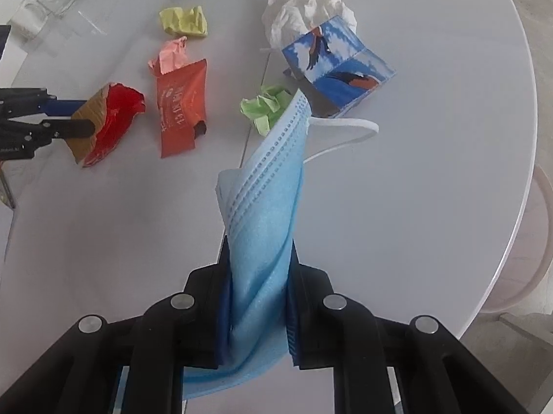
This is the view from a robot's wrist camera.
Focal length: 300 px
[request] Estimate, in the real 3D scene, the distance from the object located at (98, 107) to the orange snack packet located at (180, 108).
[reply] About 9 centimeters.
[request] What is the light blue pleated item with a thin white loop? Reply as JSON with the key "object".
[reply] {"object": "disposable face mask"}
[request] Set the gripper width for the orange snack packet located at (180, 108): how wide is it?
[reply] About 4 centimeters.
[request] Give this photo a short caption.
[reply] Gripper holding a mask above a littered table
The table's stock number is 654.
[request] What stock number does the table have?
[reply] The table's stock number is 654.
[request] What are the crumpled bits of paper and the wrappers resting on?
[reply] A pale, round-edged table
